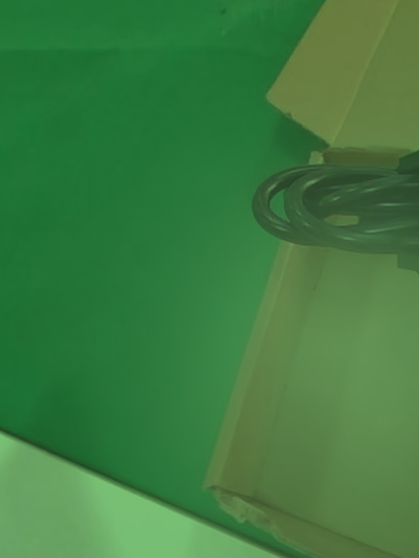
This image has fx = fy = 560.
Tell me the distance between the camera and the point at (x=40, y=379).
About 34.9 cm
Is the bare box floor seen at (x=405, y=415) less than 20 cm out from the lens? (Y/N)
N
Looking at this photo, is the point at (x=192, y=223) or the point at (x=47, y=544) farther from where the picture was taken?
The point at (x=192, y=223)
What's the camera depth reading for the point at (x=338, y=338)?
About 29.7 cm
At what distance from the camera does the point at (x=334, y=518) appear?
About 26.3 cm
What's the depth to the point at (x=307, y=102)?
About 30.9 cm
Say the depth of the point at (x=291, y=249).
About 27.3 cm
